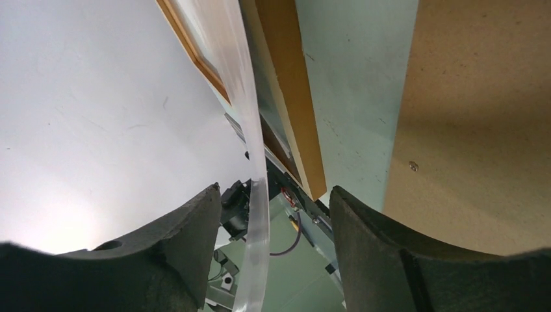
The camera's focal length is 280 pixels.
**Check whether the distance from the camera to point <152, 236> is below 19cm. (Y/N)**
Y

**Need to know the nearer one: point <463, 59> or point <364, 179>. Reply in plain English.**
Point <463, 59> is the nearer one.

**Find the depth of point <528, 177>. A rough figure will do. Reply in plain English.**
Somewhere near 8cm.

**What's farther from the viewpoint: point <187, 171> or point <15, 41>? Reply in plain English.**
That would be point <187, 171>.

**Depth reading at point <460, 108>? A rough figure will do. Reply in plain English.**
8cm, roughly.

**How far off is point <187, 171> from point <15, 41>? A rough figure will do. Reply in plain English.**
It comes to 47cm.

